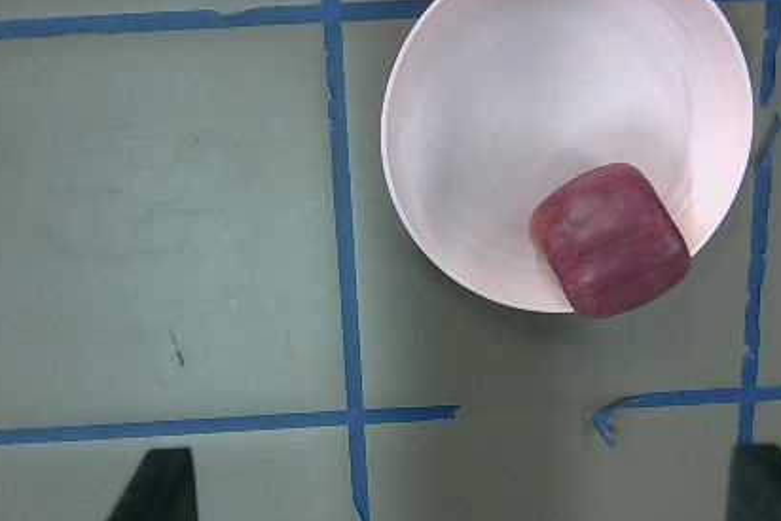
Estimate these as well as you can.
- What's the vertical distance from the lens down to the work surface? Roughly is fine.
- The camera is 19 in above the work surface.
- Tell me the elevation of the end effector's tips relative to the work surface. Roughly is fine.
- The tool tip's height over the work surface is 14 in.
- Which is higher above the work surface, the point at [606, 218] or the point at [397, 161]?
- Of the point at [606, 218] and the point at [397, 161], the point at [606, 218] is higher.
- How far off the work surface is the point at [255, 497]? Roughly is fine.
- Relative to the work surface, the height of the point at [255, 497] is 0 in.
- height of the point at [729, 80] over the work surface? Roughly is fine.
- Measured up from the work surface, the point at [729, 80] is at 1 in.
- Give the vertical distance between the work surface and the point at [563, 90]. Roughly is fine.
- Relative to the work surface, the height of the point at [563, 90] is 0 in.
